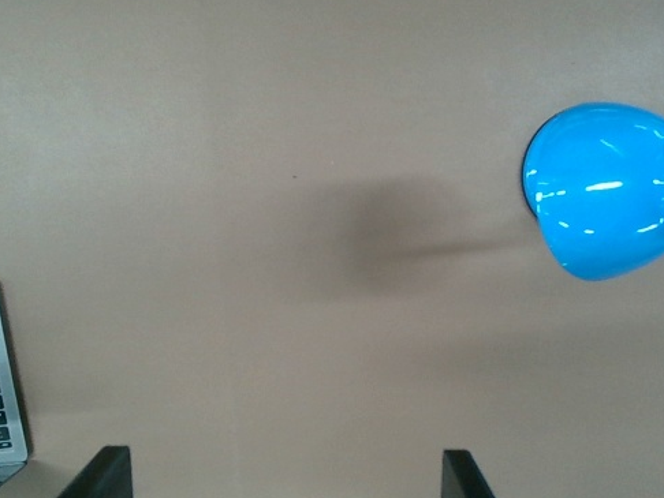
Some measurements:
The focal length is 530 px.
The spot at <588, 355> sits 59.2 centimetres from the camera.
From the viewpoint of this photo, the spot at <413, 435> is 59.7 centimetres away.
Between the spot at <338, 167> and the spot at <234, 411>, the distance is 29.3 centimetres.
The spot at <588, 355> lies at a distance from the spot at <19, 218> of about 63.7 centimetres.
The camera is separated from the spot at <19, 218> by 54.9 centimetres.
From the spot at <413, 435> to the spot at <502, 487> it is 12.6 centimetres.
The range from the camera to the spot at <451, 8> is 54.0 centimetres.
